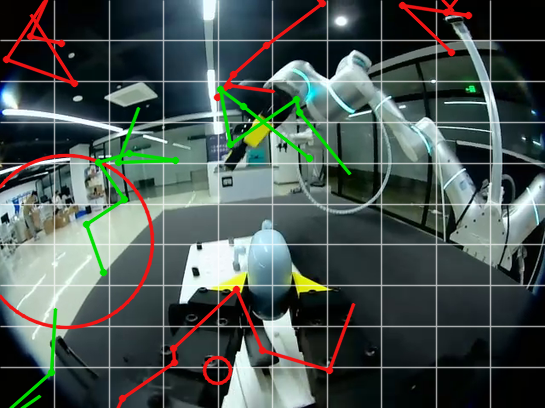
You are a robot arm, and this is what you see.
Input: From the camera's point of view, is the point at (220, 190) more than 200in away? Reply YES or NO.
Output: NO.
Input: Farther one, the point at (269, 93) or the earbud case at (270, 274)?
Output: point at (269, 93)
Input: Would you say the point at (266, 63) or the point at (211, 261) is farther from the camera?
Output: point at (266, 63)
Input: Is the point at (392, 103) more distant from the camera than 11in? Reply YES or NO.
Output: YES.
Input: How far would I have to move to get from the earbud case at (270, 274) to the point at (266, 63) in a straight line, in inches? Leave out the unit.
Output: 146.0
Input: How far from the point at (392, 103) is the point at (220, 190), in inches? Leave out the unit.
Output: 91.4
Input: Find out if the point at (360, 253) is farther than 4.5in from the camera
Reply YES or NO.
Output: YES.
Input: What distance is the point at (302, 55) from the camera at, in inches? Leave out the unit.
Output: 90.8
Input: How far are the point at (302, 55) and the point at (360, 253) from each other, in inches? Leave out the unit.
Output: 136.0
